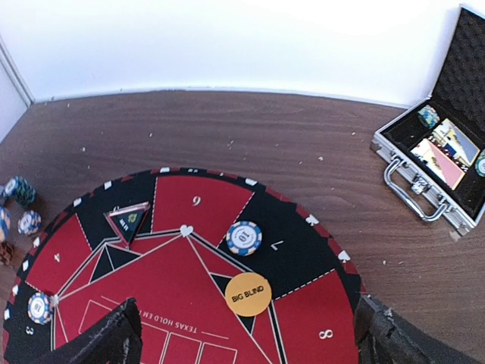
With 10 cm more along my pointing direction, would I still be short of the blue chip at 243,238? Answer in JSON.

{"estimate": true}

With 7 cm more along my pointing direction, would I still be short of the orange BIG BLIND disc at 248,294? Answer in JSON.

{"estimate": true}

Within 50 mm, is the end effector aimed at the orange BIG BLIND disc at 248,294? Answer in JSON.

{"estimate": false}

